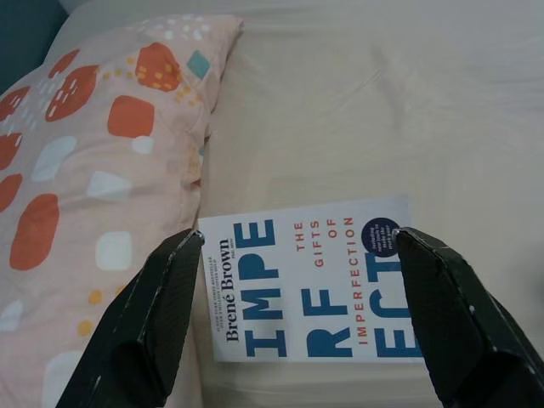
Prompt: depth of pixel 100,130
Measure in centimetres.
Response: Maybe 37.7 centimetres.

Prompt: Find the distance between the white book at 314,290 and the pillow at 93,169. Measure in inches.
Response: Around 10.0 inches.

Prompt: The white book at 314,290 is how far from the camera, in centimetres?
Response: Around 32.1 centimetres.

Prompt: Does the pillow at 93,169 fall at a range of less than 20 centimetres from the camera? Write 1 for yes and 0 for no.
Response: 0

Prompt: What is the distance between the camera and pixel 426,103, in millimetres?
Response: Around 432 millimetres.

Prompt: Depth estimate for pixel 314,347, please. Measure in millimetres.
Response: The depth is 319 millimetres.

